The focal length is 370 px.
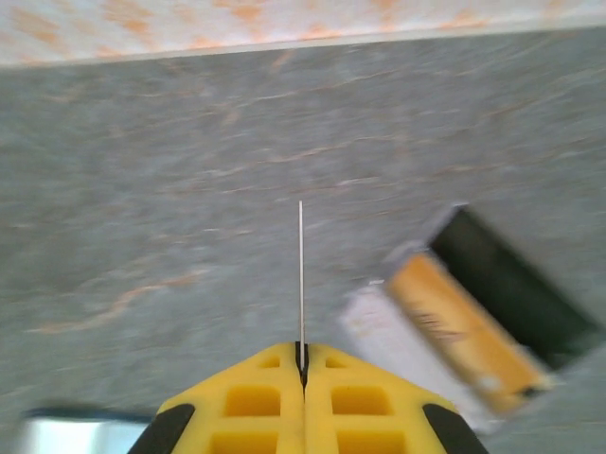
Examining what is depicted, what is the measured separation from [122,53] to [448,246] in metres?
0.446

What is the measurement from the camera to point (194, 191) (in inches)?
13.65

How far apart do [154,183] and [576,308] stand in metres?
0.346

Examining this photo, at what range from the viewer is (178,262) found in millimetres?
324

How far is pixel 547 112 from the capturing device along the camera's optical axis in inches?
11.22

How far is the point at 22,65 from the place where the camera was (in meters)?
0.496

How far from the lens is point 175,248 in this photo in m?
0.330

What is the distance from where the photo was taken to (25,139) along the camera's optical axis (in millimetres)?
440

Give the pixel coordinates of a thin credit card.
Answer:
[301, 274]

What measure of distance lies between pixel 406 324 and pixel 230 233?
17.2cm

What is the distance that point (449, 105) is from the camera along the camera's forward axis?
0.309 m

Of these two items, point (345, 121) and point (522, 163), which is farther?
point (345, 121)

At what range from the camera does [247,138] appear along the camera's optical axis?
35.3 cm

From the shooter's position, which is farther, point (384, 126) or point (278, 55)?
point (278, 55)

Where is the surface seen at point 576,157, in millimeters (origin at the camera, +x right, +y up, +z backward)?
(197, 49, -267)

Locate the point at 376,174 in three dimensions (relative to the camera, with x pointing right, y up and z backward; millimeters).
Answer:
(57, 41, -304)

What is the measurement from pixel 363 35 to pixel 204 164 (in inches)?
7.89

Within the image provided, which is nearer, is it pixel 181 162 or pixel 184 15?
pixel 181 162
